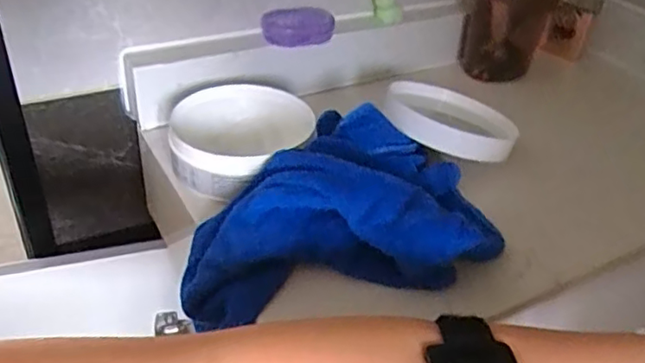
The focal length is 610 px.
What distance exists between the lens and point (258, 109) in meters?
0.472

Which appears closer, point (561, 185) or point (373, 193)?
point (373, 193)

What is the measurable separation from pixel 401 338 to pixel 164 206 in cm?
34.5

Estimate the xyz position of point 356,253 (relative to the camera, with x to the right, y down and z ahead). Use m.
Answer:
(0.020, 0.042, 0.352)

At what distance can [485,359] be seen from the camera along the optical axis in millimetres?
245

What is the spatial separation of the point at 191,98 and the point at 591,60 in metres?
0.408

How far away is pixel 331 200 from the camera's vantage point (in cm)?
35.1

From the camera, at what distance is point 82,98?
0.473 meters

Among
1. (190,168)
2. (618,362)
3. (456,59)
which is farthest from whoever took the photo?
(456,59)

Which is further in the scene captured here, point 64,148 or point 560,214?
point 64,148

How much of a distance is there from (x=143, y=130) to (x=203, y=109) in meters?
0.052

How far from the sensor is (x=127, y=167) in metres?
0.526

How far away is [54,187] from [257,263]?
24.4 cm

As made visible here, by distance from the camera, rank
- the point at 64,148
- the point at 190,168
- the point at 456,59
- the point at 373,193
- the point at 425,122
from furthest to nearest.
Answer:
the point at 456,59, the point at 64,148, the point at 425,122, the point at 190,168, the point at 373,193

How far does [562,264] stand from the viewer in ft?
1.283

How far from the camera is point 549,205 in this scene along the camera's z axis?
0.438 meters

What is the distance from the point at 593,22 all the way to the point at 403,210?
39.9cm

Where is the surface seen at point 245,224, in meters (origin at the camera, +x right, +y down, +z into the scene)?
(-0.045, 0.025, 0.352)

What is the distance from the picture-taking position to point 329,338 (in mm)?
249

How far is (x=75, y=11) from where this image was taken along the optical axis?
43.9 cm

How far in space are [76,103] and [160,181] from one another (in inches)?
3.75

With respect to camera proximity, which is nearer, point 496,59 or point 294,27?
point 294,27

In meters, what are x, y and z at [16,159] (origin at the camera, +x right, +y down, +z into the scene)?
(-0.261, -0.019, 0.521)
